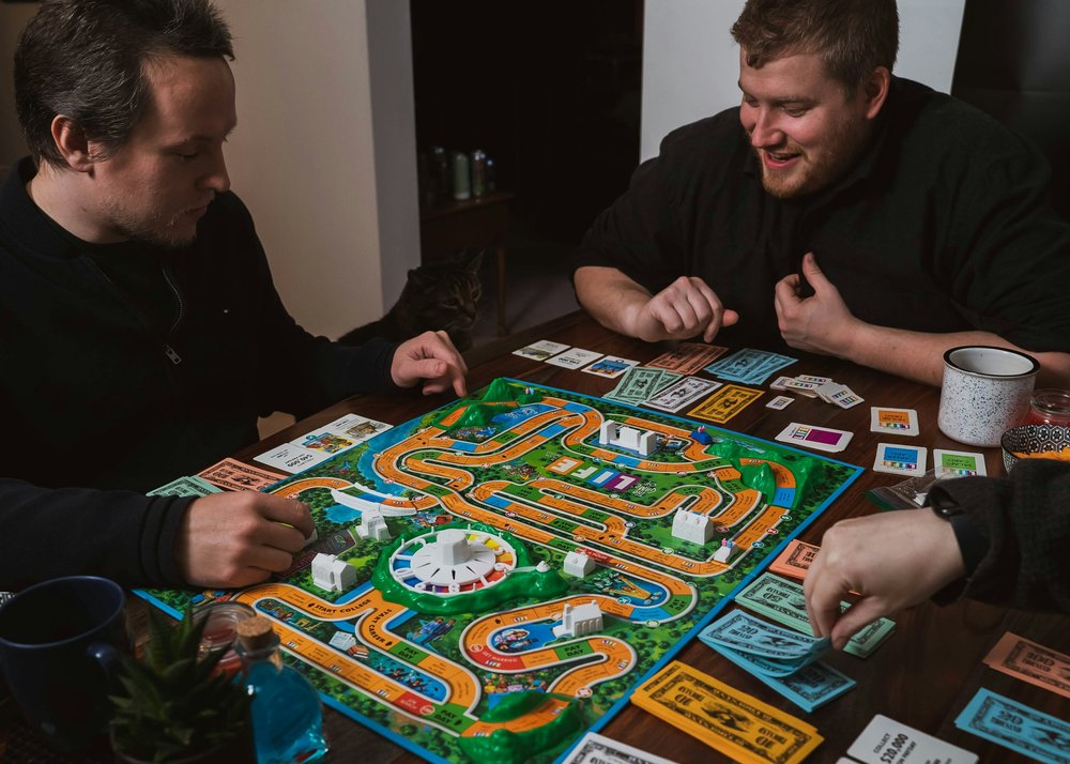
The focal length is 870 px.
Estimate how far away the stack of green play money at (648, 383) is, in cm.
157.7
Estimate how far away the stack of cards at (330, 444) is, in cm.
135.9
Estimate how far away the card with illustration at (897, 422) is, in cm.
142.2
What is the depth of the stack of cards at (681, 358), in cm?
171.1
